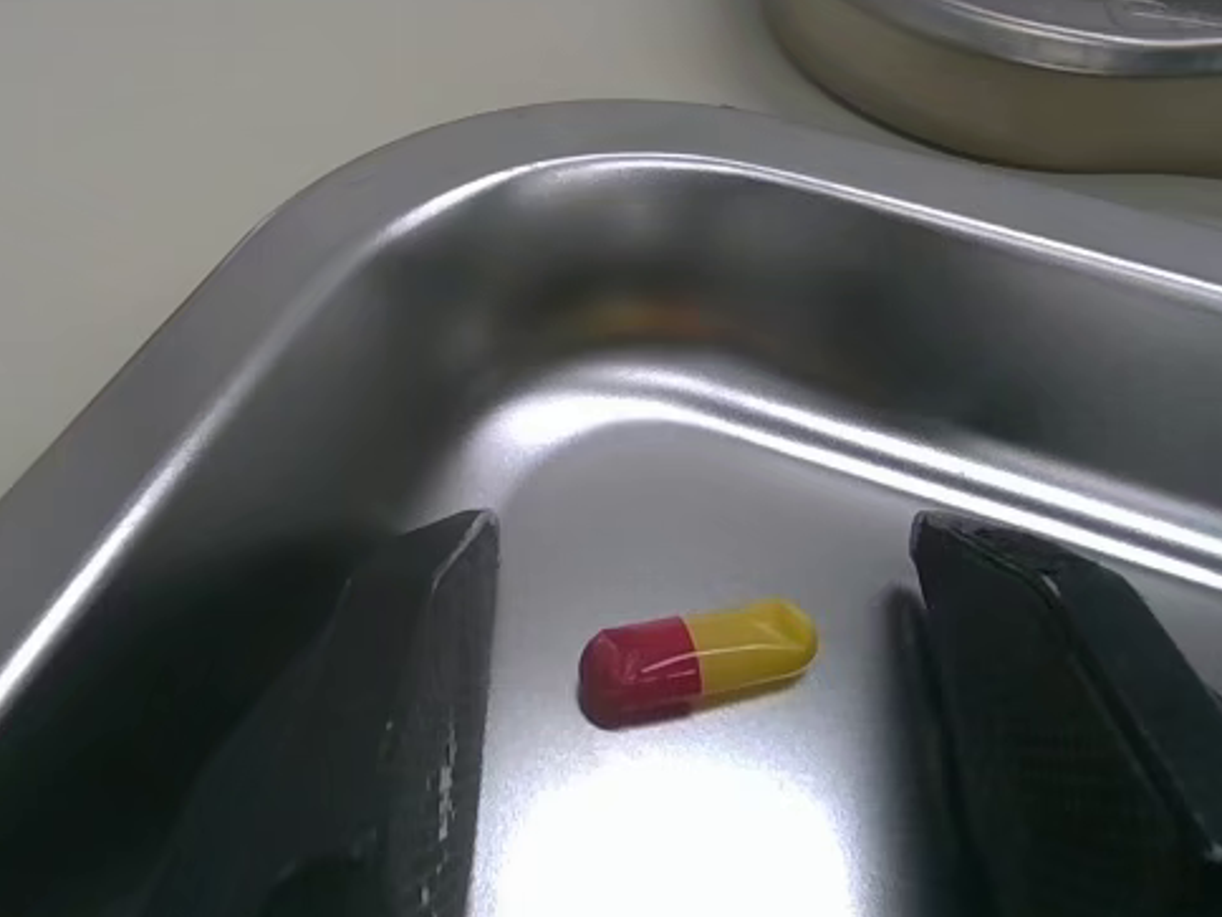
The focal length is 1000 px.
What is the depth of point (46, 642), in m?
0.072
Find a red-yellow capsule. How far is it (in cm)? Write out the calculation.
Pixel: (655, 668)
Edges: (582, 683), (814, 632)
Apparent span = √((814 - 582)² + (683 - 632)²) = 238 px
Actual span ≈ 2.3 cm
Distance = focal length × actual span / apparent span = 1000 × 2.3 / 238 = 9.7 cm
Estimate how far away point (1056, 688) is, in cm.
7.6
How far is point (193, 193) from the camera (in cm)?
14.0
